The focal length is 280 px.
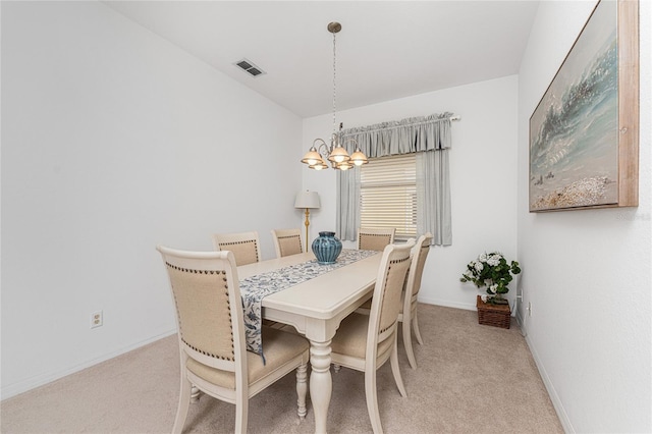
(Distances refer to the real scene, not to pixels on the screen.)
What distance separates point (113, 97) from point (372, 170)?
2.87m

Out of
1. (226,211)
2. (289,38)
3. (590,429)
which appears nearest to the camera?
(590,429)

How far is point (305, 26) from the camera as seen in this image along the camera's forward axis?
2.28m

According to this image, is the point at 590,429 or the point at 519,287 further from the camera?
the point at 519,287

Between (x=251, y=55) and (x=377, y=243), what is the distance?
2.28m

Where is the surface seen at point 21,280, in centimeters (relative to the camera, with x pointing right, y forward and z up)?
(-186, 169, -39)

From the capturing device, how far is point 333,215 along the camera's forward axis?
163 inches

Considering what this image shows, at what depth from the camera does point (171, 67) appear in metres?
2.53

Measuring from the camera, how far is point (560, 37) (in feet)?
5.19

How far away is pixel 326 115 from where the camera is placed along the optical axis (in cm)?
422

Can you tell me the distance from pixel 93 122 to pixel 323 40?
6.33 ft

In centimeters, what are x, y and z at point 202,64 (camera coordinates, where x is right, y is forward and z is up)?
(-125, 280, 154)

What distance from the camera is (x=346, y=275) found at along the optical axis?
1.71 m

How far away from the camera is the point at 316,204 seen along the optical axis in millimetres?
3971

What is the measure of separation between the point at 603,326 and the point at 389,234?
1939 mm

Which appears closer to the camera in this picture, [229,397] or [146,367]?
[229,397]

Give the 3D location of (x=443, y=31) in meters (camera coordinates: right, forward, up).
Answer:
(0.99, 2.32, 1.56)

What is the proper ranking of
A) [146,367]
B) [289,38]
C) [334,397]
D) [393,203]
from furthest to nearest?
[393,203], [289,38], [146,367], [334,397]

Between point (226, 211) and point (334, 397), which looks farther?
point (226, 211)

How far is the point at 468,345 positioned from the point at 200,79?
3.49 m

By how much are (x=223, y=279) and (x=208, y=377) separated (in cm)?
49

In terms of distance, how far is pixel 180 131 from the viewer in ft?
8.59

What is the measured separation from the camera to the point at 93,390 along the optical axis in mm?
1705
